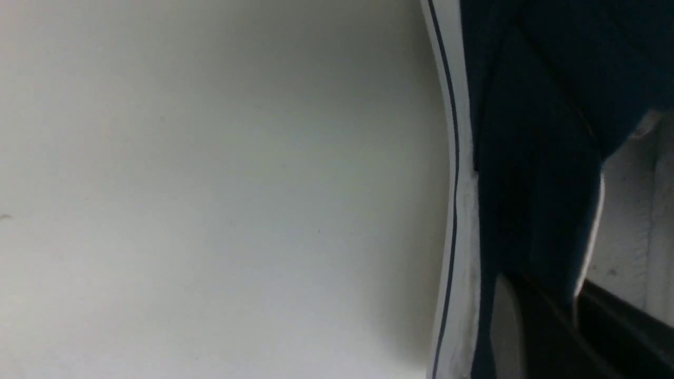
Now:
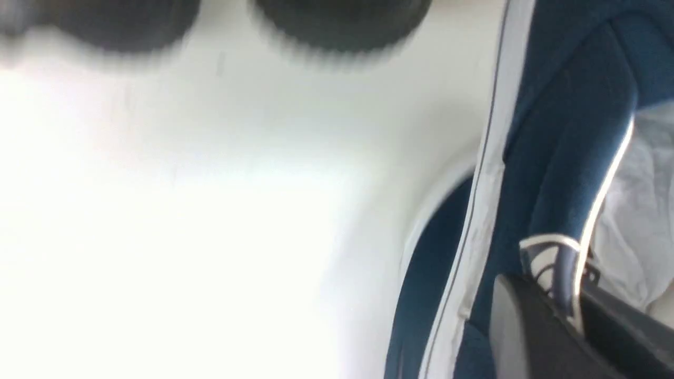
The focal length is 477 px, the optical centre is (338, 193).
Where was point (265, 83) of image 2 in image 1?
out of view
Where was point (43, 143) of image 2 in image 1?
out of view
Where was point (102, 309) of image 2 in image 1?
out of view
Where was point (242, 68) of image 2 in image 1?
out of view
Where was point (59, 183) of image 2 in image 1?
out of view
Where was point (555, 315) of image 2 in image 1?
on the gripper
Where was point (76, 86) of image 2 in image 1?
out of view
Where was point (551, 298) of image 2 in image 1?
on the gripper
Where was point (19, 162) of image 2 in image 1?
out of view
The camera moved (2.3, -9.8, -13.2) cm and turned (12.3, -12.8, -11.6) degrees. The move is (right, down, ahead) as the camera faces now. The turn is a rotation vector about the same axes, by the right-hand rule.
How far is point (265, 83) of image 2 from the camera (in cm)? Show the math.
Match in image 1: out of view, so can't triangulate
Depth by eye ≈ 31.8 cm
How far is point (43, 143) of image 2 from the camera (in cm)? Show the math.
Match in image 1: out of view, so can't triangulate
Depth by eye ≈ 32.7 cm
